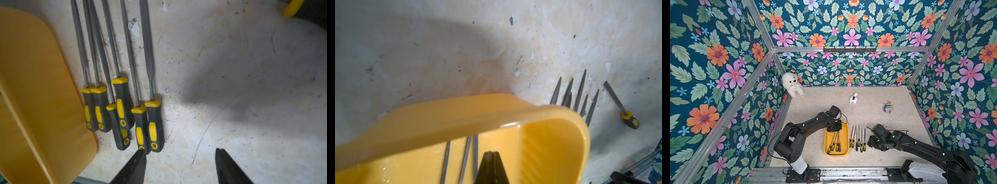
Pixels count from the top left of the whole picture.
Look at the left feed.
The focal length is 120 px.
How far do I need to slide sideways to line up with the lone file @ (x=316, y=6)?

It comes to 8.1 cm to the right.

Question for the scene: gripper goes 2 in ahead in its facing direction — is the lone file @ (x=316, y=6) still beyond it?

no

